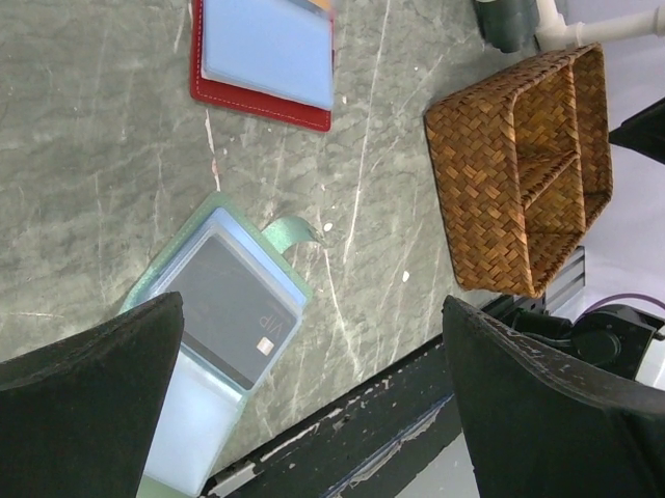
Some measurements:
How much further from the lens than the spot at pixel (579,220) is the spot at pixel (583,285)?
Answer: 26.2 cm
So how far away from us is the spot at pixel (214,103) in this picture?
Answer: 25.3 cm
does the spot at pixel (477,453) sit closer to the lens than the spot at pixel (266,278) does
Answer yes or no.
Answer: yes
